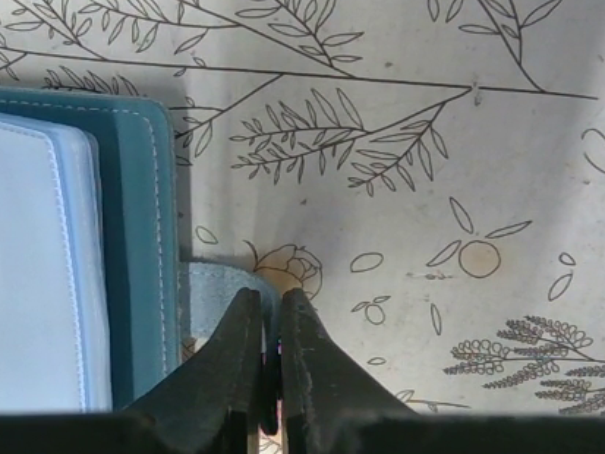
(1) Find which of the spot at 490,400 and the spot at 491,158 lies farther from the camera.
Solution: the spot at 490,400
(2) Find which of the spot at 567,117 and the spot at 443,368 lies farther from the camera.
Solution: the spot at 443,368
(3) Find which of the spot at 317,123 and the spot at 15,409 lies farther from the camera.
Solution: the spot at 15,409
